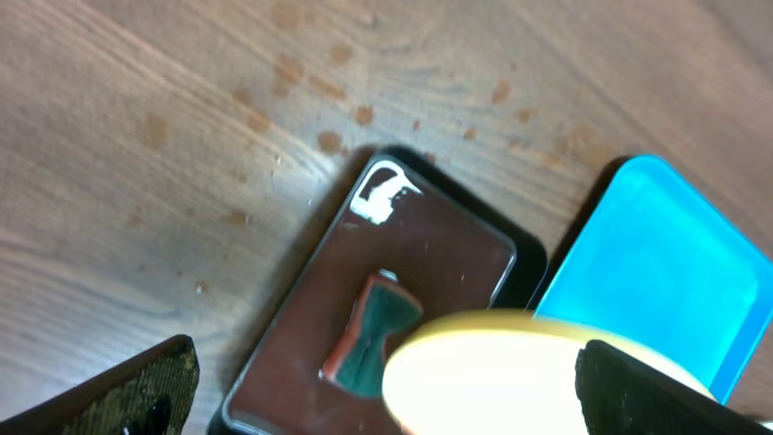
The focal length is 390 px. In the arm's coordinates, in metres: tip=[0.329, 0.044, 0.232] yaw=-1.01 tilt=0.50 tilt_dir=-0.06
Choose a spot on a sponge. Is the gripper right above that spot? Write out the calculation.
Sponge: at (388, 312)
Where the gripper would land: (299, 241)
Offset right in the image ≈ 0.071 m
Offset up in the image ≈ -0.058 m
Image right, in the arm's axes = (cos(yaw), sin(yaw)) = (cos(-1.01), sin(-1.01)) = (0.532, -0.847)
Image up, in the arm's axes = (-sin(yaw), cos(yaw)) = (0.847, 0.532)
Move = offset right × image right + offset up × image up = 0.071 × (0.532, -0.847) + (-0.058) × (0.847, 0.532) = (-0.011, -0.091) m
Target = tip + move = (0.329, 0.044) + (-0.011, -0.091) = (0.318, -0.047) m
Distance to move = √((-0.011)² + (-0.091)²) = 0.092 m
Lined up (within 0.02 m)? 0.092 ≥ 0.02, so no
